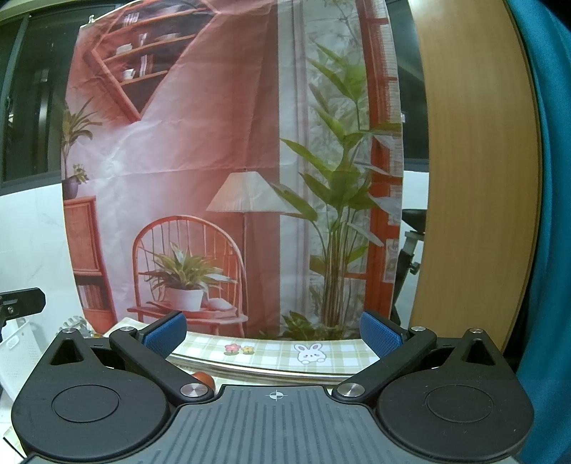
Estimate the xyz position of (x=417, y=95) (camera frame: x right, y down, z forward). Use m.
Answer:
(0.797, -0.867, 1.159)

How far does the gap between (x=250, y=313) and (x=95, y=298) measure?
0.673 meters

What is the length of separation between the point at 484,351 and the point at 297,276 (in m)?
0.814

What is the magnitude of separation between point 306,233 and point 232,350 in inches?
16.45

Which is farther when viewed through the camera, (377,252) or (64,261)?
(64,261)

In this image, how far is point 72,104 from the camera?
2.437 feet

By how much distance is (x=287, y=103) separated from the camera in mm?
737

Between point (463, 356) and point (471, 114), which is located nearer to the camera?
point (463, 356)

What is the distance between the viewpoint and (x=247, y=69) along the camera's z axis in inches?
27.99

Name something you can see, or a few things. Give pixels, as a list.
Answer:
- red fruit [203, 377]

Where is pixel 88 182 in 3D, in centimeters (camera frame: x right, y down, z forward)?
(-71.2, -25.9, 81.5)

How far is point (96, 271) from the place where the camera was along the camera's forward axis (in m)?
0.900

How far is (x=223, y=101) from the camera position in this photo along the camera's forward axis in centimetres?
74.1

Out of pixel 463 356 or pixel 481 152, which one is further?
pixel 481 152

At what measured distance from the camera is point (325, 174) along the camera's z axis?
31.13 inches

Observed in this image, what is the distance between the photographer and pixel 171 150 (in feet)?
2.577

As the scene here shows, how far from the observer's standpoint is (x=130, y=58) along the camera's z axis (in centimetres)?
69.8

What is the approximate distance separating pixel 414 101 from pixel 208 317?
149.5 centimetres
